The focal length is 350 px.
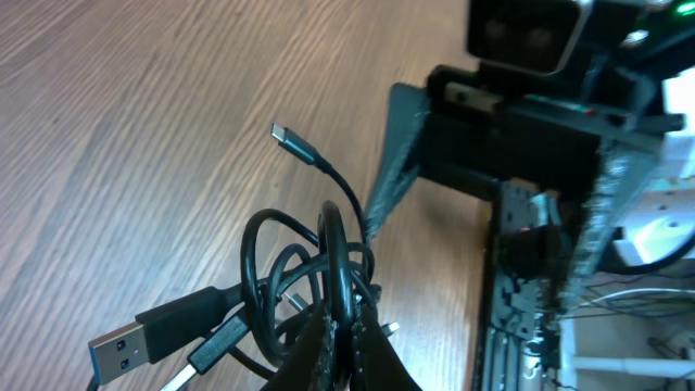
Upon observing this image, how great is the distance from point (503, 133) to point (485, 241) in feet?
1.157

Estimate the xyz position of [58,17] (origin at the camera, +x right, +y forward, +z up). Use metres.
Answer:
(-0.308, 0.371, 0.189)

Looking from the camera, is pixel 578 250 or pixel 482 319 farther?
pixel 482 319

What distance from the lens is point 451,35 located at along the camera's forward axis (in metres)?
0.636

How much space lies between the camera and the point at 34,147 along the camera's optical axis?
1.059 ft

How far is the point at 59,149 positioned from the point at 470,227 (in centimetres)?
48.5

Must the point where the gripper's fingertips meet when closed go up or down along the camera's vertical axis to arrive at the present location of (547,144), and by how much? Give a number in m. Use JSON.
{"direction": "up", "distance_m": 0.059}

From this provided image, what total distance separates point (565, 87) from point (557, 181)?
4.9 centimetres

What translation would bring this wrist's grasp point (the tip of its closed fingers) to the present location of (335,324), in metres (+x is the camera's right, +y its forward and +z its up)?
(-0.002, -0.014, 0.004)

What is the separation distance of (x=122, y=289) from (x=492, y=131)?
1.074ft

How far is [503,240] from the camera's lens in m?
0.474

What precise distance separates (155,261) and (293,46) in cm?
32.7

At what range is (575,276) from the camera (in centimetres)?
14.0

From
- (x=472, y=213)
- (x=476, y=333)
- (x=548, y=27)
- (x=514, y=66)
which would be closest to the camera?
(x=548, y=27)

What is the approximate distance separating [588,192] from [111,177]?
15.12 inches

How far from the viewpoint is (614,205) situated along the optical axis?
14.4cm

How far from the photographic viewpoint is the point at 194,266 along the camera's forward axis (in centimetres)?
34.2

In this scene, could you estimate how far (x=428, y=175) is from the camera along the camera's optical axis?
0.749ft

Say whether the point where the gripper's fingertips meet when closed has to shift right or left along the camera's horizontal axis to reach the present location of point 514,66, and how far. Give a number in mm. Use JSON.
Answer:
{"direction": "right", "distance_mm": 76}

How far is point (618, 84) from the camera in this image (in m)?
0.193

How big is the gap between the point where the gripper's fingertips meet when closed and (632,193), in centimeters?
13.1

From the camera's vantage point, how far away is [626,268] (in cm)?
33.8

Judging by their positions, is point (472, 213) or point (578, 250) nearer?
point (578, 250)

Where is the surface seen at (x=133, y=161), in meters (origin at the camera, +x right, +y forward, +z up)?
(-0.217, 0.352, 0.035)

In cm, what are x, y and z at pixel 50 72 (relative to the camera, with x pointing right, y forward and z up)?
(-29.9, 35.0, 12.4)

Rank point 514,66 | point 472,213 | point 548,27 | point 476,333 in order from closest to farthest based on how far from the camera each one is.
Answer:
point 548,27
point 514,66
point 476,333
point 472,213

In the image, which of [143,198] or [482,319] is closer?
[143,198]
